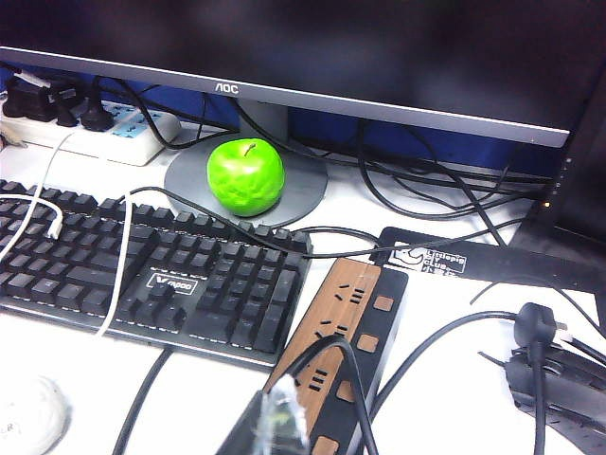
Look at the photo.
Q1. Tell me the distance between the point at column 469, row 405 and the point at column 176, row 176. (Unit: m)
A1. About 0.392 m.

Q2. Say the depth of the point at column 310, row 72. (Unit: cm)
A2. About 39.0 cm.

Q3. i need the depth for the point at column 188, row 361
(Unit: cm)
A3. About 34.6 cm.

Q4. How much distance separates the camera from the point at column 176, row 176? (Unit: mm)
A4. About 519 mm.

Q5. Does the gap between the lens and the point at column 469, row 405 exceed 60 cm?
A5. Nope.

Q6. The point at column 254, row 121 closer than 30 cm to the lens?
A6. Nope.

